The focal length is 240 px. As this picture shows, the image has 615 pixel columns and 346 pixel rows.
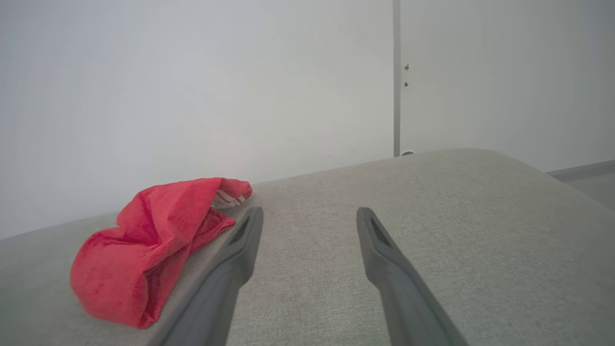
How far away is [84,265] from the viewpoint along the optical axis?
0.228 m

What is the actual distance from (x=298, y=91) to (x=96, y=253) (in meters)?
0.425

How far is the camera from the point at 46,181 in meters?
0.582

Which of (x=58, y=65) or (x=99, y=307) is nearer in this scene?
(x=99, y=307)

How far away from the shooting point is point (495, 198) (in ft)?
0.917

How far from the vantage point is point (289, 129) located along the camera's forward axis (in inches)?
21.62

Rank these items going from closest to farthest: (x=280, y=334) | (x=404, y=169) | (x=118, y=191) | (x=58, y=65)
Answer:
1. (x=280, y=334)
2. (x=404, y=169)
3. (x=58, y=65)
4. (x=118, y=191)

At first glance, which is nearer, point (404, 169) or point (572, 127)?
point (404, 169)

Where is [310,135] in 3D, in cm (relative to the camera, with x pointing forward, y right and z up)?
(55.7, 1.1, 8.8)

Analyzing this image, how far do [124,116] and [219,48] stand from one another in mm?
262

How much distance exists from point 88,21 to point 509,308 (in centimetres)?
73.4

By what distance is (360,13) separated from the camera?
0.452 meters

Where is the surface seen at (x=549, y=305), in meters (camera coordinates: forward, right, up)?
(0.168, 0.181, -0.098)

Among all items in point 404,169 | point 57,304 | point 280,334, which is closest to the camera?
point 280,334

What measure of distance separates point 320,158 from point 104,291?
1.499 feet

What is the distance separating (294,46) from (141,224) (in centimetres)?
40.7

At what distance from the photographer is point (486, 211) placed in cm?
26.2

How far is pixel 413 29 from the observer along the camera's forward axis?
52.6cm

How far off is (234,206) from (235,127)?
0.248 m

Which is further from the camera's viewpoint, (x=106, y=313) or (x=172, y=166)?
(x=172, y=166)

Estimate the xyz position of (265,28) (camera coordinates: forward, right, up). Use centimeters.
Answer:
(45.7, -7.7, 28.0)

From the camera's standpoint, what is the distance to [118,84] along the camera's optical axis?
19.20 inches

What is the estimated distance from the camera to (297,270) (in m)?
0.230
